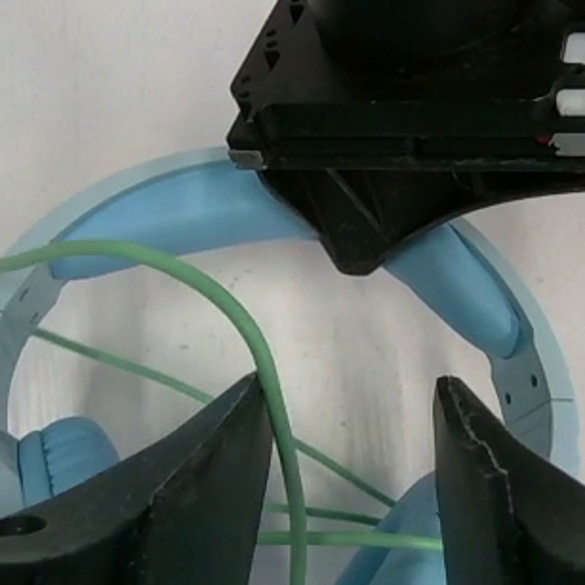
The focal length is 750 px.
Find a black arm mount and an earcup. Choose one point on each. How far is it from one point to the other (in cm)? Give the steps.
Black arm mount: at (403, 77), depth ~ 17.1 cm
Earcup: at (67, 452), depth ~ 19.3 cm
Gap across the image ~ 12.5 cm
Depth gap = 19.3 - 17.1 = 2.2 cm
Total distance = sqrt(gap across the image**2 + depth gap**2) = sqrt(12.5**2 + 2.2**2) = 12.7 cm
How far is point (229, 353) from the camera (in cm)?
30.6
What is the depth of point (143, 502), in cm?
8.3
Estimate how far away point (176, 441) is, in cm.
10.6
